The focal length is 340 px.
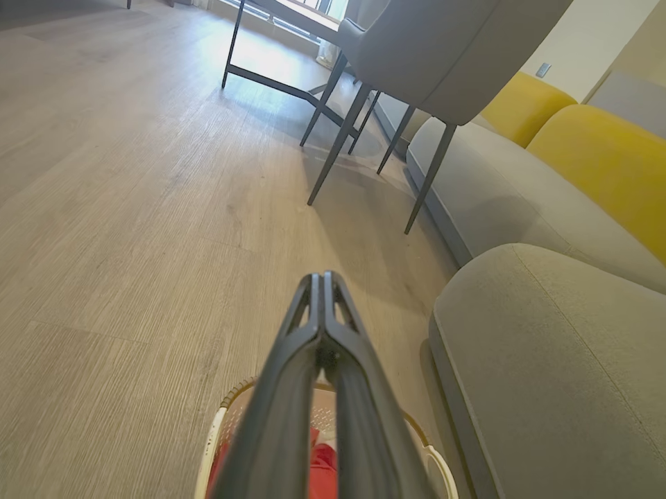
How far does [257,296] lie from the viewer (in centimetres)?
75.3

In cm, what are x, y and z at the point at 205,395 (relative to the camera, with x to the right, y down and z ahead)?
(-20.7, 23.7, 55.2)

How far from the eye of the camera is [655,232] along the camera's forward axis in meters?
1.212

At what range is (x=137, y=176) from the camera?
901 mm

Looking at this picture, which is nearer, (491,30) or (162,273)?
(162,273)

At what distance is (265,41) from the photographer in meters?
2.885

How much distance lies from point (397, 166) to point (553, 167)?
30.89 inches

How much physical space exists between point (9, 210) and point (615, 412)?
108.2 centimetres

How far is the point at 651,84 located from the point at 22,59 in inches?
112.75

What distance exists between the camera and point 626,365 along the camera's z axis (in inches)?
17.67

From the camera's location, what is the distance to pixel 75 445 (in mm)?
432

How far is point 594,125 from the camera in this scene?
156.0cm

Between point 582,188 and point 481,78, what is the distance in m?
0.956

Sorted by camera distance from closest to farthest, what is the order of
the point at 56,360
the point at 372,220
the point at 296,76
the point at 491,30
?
the point at 56,360 → the point at 491,30 → the point at 372,220 → the point at 296,76

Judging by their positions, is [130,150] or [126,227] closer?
[126,227]

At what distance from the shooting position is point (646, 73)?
2.002 meters

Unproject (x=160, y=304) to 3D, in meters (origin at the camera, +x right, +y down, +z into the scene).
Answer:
(-0.330, 0.105, 0.644)

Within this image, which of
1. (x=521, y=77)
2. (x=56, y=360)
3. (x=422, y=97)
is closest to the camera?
(x=56, y=360)

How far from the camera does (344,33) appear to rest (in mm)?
1109

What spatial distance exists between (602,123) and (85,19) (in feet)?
8.646

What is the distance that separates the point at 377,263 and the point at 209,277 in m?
0.505

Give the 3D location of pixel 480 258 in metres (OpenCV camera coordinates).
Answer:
(0.307, 0.017, 0.708)
